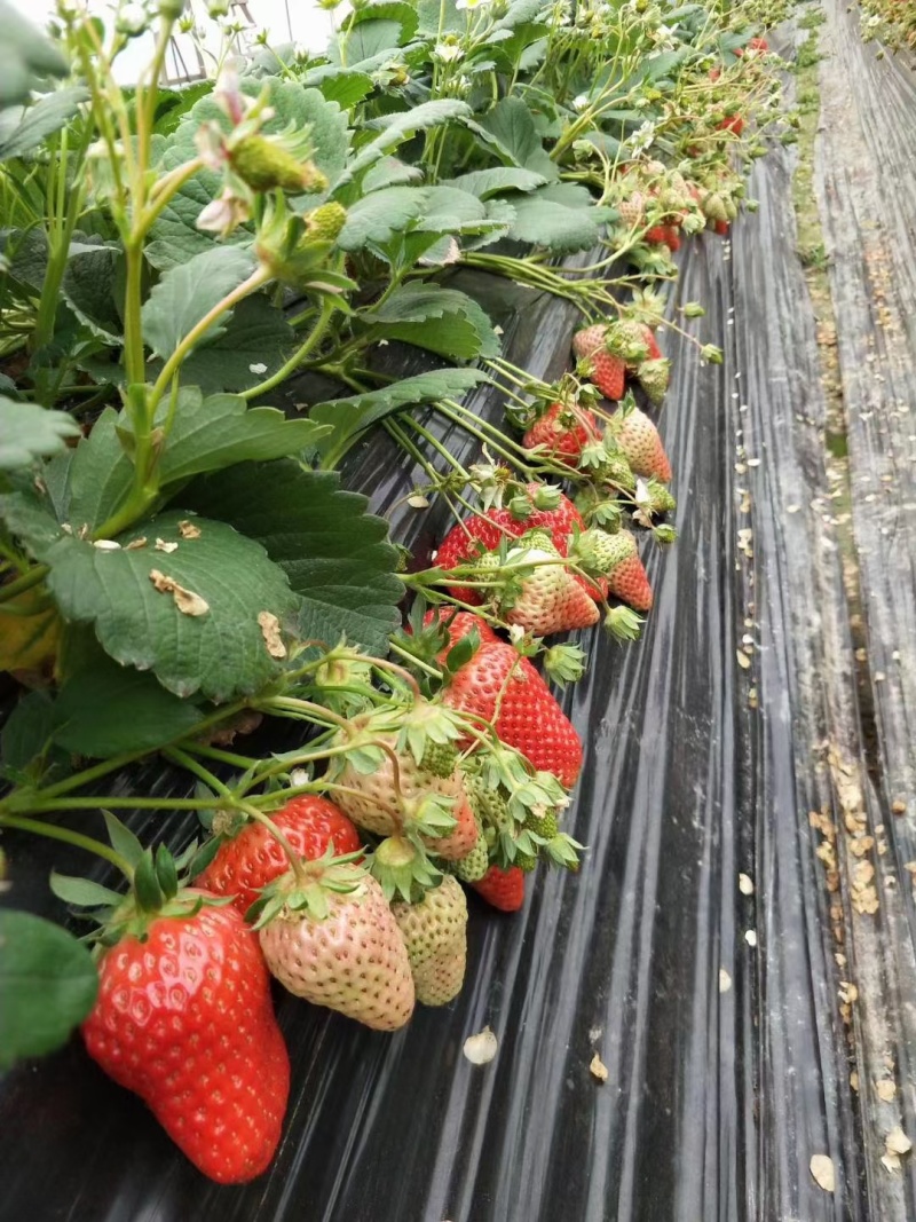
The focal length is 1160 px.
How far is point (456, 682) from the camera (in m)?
0.35
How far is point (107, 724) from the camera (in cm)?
27.1
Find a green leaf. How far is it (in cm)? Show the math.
Pixel: (174, 616)
Endpoints: (44, 558), (286, 621)
Span in the image = sqrt((286 - 44)^2 + (621 - 558)^2) = 250 px
Real span ≈ 5.5 cm
Depth = focal length * real span / span in the image = 1160 * 5.5 / 250 = 25.5 cm
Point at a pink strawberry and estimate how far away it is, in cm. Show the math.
Pixel: (339, 944)
Endpoints: (285, 875), (402, 1025)
Span in the image = sqrt((402 - 285)^2 + (1025 - 875)^2) = 190 px
Real span ≈ 4.3 cm
Depth = focal length * real span / span in the image = 1160 * 4.3 / 190 = 26.3 cm
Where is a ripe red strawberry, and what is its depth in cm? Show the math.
Pixel: (197, 1035)
Endpoints: (158, 915), (243, 1182)
Span in the image = sqrt((243 - 158)^2 + (1182 - 915)^2) = 280 px
Real span ≈ 6.1 cm
Depth = focal length * real span / span in the image = 1160 * 6.1 / 280 = 25.3 cm
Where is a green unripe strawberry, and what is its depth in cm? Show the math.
Pixel: (274, 166)
Endpoints: (233, 151), (325, 186)
Span in the image = sqrt((325 - 233)^2 + (186 - 151)^2) = 98 px
Real span ≈ 1.6 cm
Depth = focal length * real span / span in the image = 1160 * 1.6 / 98 = 18.9 cm
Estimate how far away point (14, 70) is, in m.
0.21
